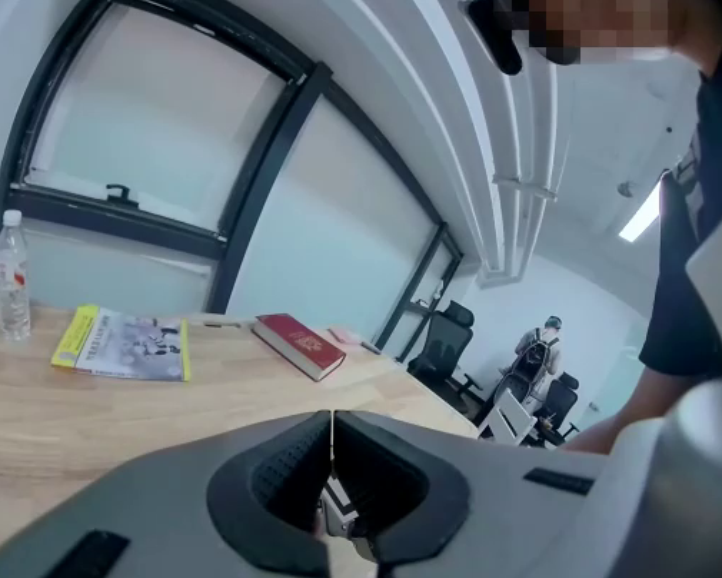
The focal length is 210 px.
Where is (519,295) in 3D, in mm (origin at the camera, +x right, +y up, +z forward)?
(2637, -71, 3246)

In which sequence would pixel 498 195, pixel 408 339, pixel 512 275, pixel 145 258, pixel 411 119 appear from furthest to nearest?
pixel 512 275 > pixel 408 339 > pixel 498 195 > pixel 411 119 > pixel 145 258

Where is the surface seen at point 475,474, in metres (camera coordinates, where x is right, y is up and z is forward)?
(0.037, -0.055, 0.050)

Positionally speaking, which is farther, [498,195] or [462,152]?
[498,195]

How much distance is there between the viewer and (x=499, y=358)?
3.233m

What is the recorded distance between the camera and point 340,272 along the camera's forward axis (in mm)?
1445

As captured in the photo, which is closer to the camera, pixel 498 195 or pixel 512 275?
pixel 498 195

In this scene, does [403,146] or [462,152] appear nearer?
[403,146]

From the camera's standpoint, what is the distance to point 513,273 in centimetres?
329.9

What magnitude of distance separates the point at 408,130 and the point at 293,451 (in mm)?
1357

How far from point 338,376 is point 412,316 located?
219.6cm

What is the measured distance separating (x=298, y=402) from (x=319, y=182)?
1.022 m

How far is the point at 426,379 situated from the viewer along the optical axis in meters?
1.873

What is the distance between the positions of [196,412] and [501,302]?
13.317 ft

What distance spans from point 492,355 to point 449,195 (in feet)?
9.592

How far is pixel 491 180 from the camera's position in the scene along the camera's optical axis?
4.760ft

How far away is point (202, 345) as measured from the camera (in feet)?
1.414

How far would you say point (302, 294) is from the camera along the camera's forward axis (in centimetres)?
128.3

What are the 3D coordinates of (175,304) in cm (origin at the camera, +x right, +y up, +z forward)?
(-81.0, -5.5, 73.9)

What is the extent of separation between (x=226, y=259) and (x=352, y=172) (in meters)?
0.835

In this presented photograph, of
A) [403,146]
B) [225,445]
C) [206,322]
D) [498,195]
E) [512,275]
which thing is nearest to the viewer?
[225,445]

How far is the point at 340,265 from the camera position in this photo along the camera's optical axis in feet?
4.646

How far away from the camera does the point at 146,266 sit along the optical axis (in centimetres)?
60.4
